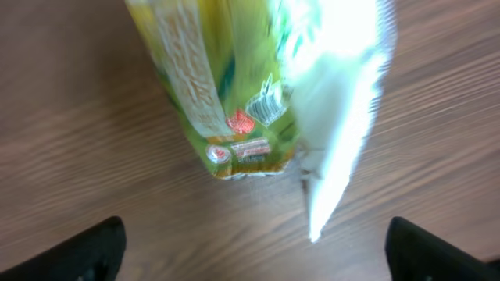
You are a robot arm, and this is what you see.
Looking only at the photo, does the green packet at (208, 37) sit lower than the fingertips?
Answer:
no
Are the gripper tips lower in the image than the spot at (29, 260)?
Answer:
no
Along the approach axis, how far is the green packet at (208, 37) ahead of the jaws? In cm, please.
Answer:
5.2 centimeters
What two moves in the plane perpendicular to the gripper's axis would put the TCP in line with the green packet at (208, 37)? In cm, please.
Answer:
1.8 centimeters to the left / 6.4 centimeters up
